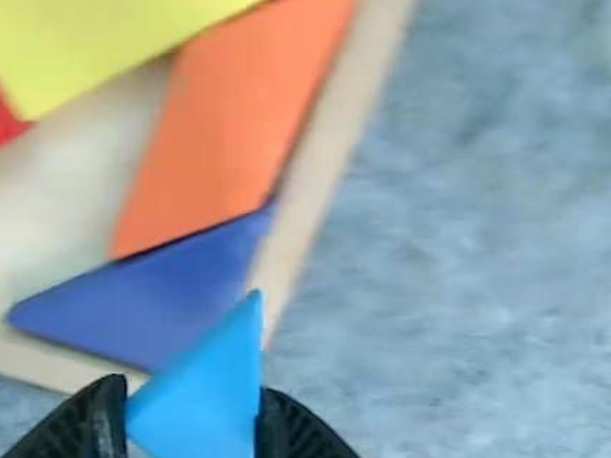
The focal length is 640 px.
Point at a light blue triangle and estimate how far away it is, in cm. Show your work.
Pixel: (203, 417)
Edge pixels: (126, 407), (258, 413)
Size in the image = √((258 - 126)² + (413 - 407)²) = 132 px
Actual size ≈ 2.4 cm
Depth = focal length · actual size / size in the image = 640 · 2.4 / 132 = 11.6 cm
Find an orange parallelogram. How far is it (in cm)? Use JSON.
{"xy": [238, 118], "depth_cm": 12.4}
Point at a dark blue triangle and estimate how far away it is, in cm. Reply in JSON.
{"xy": [150, 304], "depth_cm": 14.4}
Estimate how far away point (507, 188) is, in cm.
13.8
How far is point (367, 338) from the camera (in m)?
0.16
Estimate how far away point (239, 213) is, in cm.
13.3
